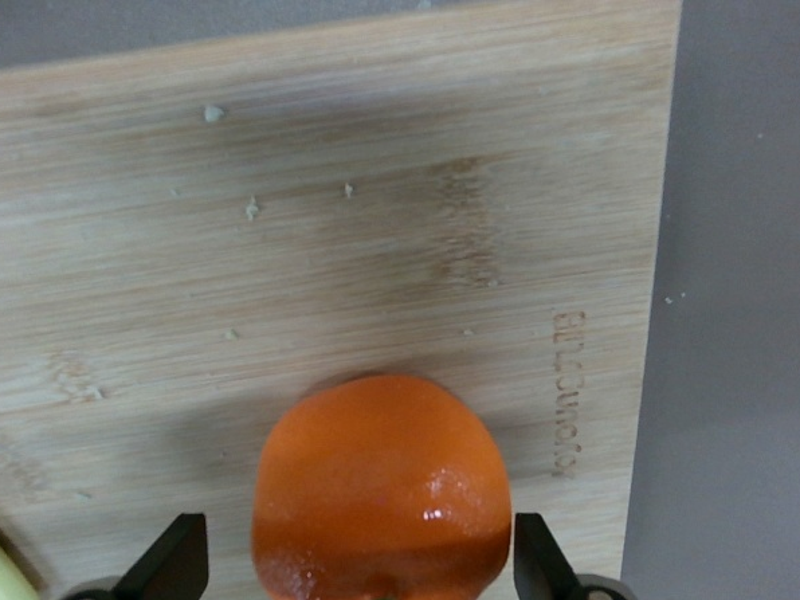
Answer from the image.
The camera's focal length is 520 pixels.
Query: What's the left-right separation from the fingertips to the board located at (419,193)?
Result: 1.7 centimeters right
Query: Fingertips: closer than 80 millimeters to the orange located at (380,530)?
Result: Yep
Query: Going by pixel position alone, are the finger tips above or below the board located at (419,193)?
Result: Below
